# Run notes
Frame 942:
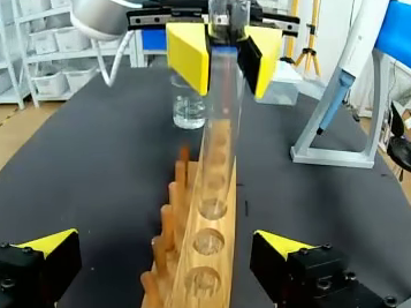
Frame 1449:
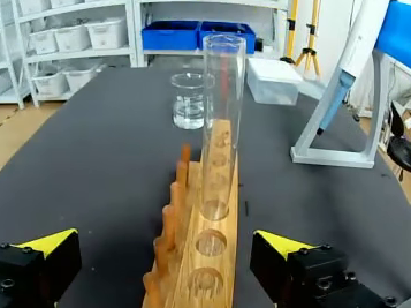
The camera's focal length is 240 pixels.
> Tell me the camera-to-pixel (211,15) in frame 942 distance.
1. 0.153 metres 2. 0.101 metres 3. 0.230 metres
2.
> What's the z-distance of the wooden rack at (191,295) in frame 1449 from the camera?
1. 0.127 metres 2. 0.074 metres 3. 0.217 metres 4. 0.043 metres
1.
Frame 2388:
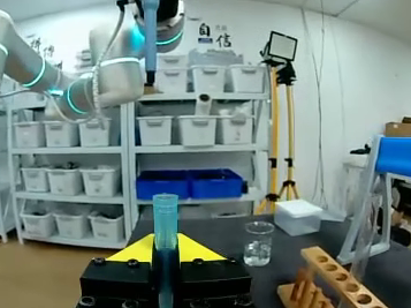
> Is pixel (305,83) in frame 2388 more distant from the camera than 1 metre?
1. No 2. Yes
2.
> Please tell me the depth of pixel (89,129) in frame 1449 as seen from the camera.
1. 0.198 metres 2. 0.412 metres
2.
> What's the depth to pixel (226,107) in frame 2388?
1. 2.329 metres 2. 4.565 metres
1.
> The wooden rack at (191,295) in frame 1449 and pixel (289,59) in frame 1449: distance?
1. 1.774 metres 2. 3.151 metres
1.
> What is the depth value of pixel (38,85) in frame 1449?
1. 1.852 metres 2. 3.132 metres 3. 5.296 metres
1.
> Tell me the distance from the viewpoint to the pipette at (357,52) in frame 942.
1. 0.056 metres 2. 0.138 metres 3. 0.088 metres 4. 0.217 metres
4.
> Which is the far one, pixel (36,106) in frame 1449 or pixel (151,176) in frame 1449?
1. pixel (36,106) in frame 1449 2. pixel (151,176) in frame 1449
1.
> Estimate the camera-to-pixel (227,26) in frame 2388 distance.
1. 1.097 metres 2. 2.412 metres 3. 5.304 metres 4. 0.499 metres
2.
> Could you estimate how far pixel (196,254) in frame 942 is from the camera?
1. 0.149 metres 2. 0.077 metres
1.
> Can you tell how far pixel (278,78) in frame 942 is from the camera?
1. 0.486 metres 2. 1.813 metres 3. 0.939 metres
1.
